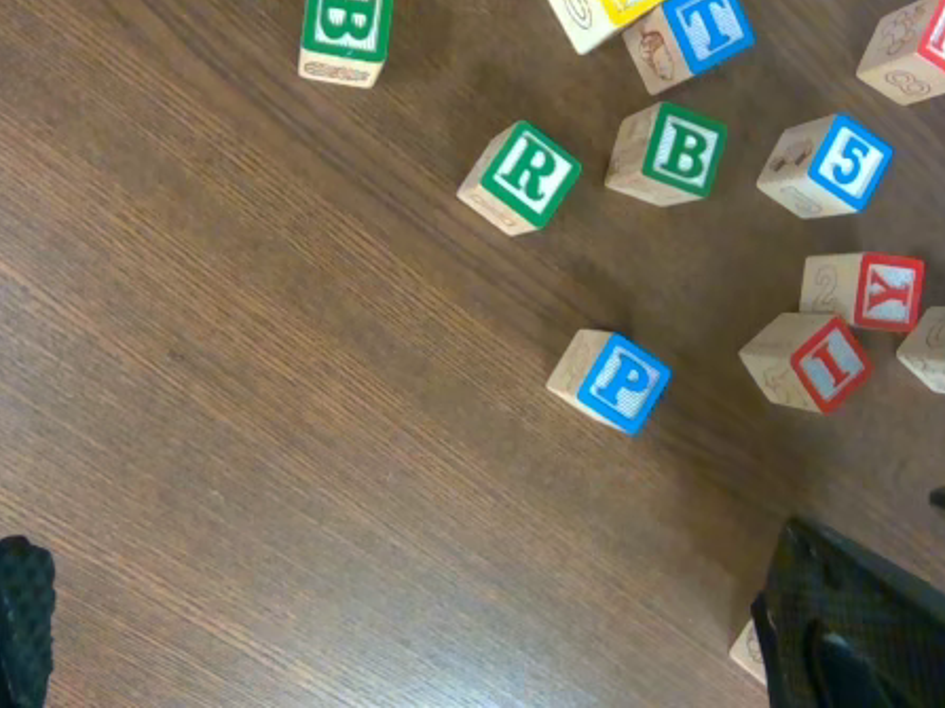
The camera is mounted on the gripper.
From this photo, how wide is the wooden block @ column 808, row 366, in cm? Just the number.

4.1

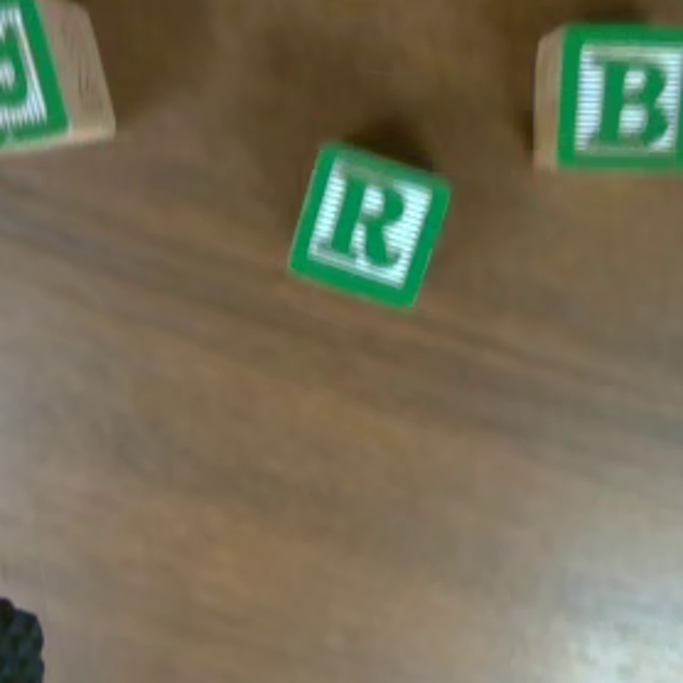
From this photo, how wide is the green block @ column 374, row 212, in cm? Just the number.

3.0

